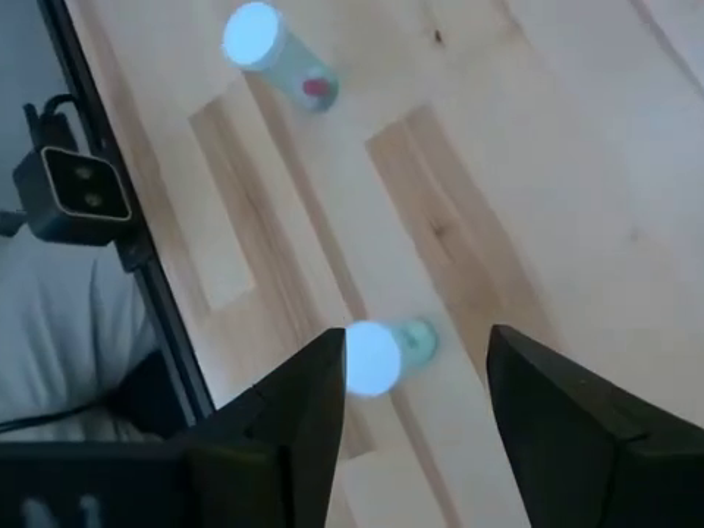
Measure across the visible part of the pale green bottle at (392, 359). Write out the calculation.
Physical span: about 2.3 cm
Edges: (391, 322), (393, 388)
Apparent span = sqrt((393 - 391)^2 + (388 - 322)^2) = 66 px
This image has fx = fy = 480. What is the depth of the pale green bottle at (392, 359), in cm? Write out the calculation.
Distance = focal length * physical span / apparent span = 480 * 2.3 / 66 = 16.7 cm
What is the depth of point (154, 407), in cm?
64.3
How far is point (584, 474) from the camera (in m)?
0.066
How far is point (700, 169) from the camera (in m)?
0.186
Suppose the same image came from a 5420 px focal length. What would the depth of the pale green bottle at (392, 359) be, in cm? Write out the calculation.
Distance = focal length * physical span / apparent span = 5420 * 2.3 / 66 = 188.9 cm
